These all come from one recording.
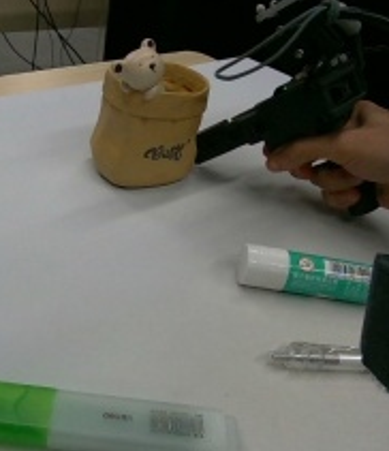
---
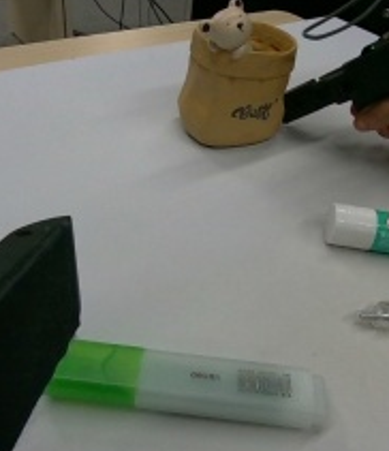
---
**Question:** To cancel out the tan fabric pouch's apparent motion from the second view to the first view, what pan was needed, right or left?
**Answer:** left

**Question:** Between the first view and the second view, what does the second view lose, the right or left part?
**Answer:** right

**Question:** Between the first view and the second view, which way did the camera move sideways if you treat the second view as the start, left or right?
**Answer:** right

